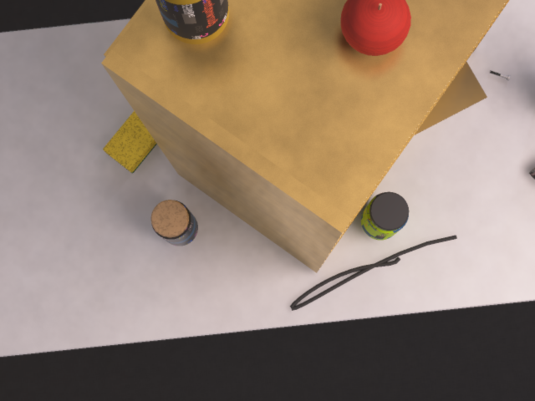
Operator: Check which of the spot at (319, 109) and the spot at (45, 341) is farther from the camera. Use a full sentence.
Robot: Between the spot at (319, 109) and the spot at (45, 341), the object deeper in the scene is the spot at (45, 341).
Operator: For the log: distance between the sponge at (130, 144) and the jar at (384, 215)? Use a full sentence.
Robot: The distance of the sponge at (130, 144) from the jar at (384, 215) is about 0.44 meters.
Operator: Where along the depth axis is the spot at (102, 50), counting from the camera? Use a full sentence.
Robot: From the lens, the spot at (102, 50) is about 1.47 meters away.
Operator: Judging from the image, how far is the spot at (390, 199) from the spot at (45, 341)? Use a full sentence.
Robot: The 3D distance between the spot at (390, 199) and the spot at (45, 341) comes to 0.61 meters.
Operator: Please estimate how far the spot at (131, 165) lies from the spot at (102, 50). Use a full sentence.
Robot: The spot at (131, 165) and the spot at (102, 50) are 0.22 meters apart.
Operator: the sponge at (130, 144) further than 3 meters from cam
True or false?
Robot: false
Operator: Is it the spot at (409, 124) or the jar at (384, 215) that's farther from the camera? Use a full sentence.
Robot: As for the spot at (409, 124) and the jar at (384, 215), the farther away is the jar at (384, 215).
